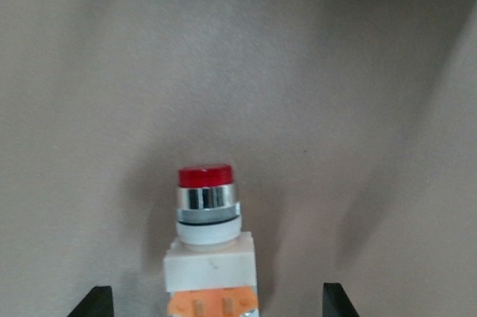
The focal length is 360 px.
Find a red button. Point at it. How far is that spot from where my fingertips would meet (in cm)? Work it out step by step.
Where the fingertips would meet: pixel (219, 293), depth ≈ 16.4 cm
Red button: pixel (197, 177), depth ≈ 14.6 cm
Forward = object depth - fingertip depth = 14.6 - 16.4 = -1.8 cm
Right of the fingertips ≈ -0.8 cm
Down from the fingertips ≈ -5.5 cm
Distance = √(forward² + right² + down²) = √((-1.8)² + (-0.8)² + (-5.5)²) = 5.8 cm
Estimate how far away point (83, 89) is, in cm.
15.9
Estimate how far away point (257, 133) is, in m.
0.163
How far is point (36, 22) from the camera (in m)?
0.156
